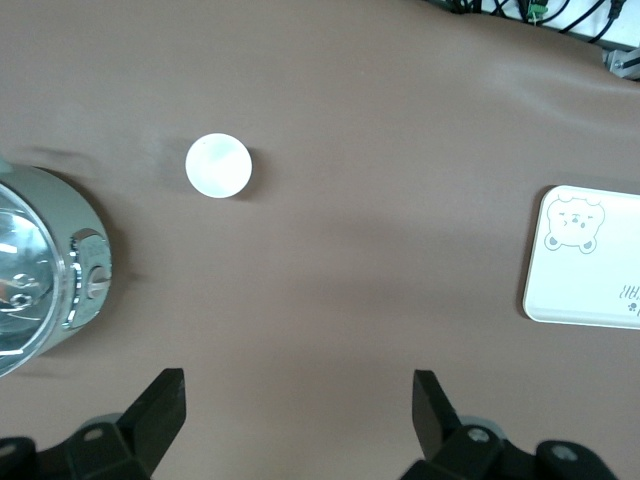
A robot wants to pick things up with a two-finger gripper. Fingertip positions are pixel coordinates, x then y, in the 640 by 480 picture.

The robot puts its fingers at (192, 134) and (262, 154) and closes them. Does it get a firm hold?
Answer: Yes

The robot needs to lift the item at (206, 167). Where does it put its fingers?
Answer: [[210, 199], [235, 135]]

